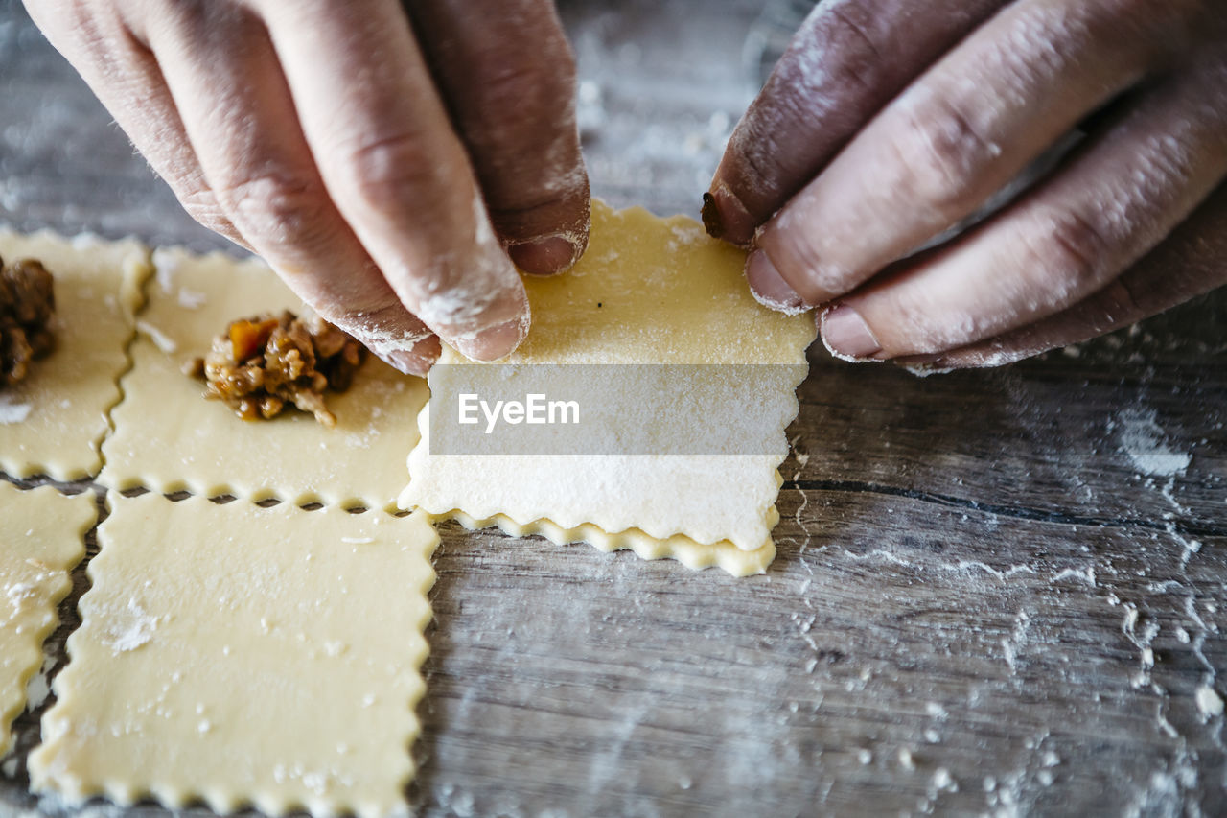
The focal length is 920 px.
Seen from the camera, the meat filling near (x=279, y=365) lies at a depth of 143 mm.
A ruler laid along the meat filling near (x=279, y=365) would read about 28 mm.
